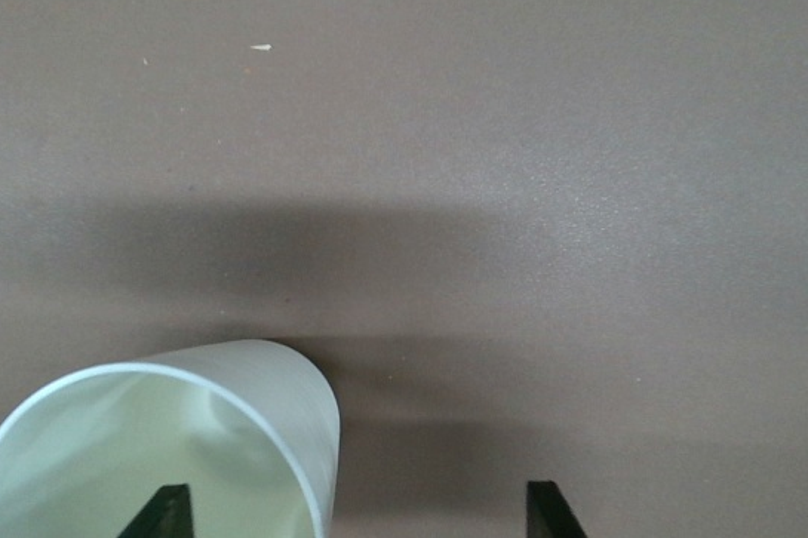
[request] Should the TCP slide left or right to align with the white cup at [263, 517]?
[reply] Left
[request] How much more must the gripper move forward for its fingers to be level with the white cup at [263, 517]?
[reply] About 1.5 centimeters
